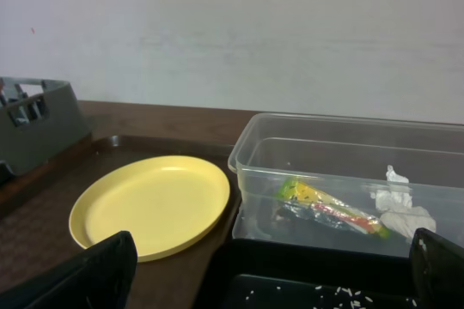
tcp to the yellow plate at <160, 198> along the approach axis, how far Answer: about 23 centimetres
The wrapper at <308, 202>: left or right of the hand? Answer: right
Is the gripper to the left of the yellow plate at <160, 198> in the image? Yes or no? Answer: no
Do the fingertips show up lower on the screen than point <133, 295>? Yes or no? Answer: no
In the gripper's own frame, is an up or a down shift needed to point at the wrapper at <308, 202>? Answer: down
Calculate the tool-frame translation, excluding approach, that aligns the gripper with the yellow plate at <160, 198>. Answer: 14 centimetres to the left, 13 centimetres down
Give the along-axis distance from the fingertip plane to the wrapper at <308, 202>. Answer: about 16 centimetres
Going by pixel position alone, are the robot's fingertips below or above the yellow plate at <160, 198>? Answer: below
